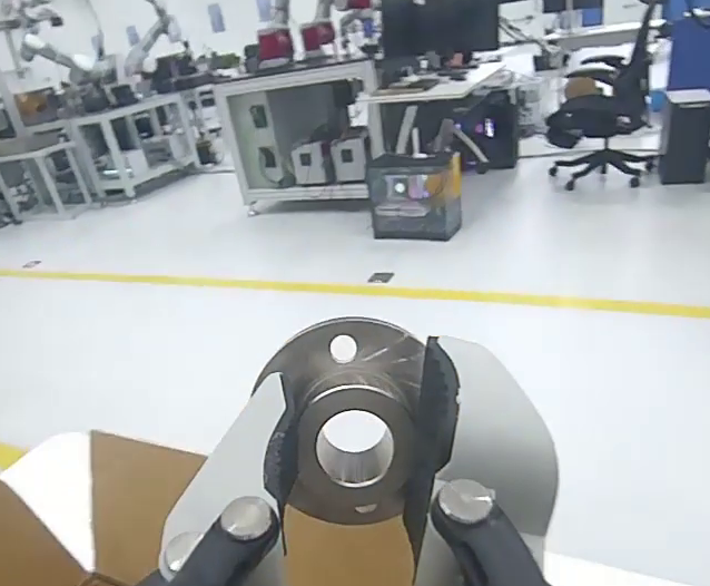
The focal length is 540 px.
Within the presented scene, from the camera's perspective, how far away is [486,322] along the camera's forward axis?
2.144 metres

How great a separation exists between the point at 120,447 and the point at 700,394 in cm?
171.9

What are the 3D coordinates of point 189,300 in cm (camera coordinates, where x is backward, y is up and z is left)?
(-279.4, -4.1, 86.6)

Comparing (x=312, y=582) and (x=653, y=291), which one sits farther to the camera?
(x=653, y=291)

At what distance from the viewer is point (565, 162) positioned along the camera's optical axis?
3569mm

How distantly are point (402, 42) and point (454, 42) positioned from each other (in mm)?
357

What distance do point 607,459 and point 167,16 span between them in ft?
17.704

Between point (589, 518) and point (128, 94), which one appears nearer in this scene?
point (589, 518)

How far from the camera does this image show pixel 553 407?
1.631 meters

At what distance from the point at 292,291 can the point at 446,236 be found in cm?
90.0

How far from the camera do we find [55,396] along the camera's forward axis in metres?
2.157

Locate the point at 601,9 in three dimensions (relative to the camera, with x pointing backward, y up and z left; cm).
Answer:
(-488.0, 243.7, -210.7)

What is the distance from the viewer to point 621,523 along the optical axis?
1211 millimetres

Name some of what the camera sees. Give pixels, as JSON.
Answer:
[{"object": "metal flange", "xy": [347, 477]}]

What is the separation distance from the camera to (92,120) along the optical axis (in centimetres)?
471.7

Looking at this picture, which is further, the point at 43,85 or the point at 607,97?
the point at 43,85

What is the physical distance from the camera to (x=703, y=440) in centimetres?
140.7

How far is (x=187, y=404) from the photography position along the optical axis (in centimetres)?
195.1
